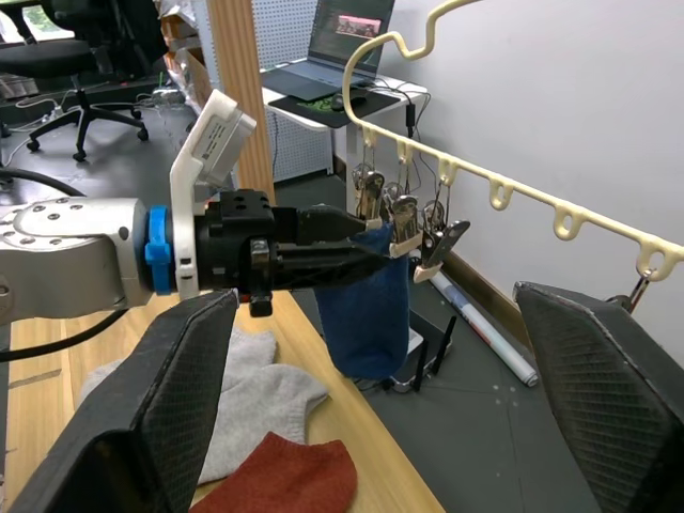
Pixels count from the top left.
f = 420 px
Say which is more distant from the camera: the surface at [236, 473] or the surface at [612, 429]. the surface at [236, 473]
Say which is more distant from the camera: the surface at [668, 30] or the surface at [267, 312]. the surface at [668, 30]
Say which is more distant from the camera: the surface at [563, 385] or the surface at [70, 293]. the surface at [70, 293]
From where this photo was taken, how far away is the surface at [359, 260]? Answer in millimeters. about 252 mm
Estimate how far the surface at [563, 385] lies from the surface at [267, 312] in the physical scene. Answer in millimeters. about 176 mm
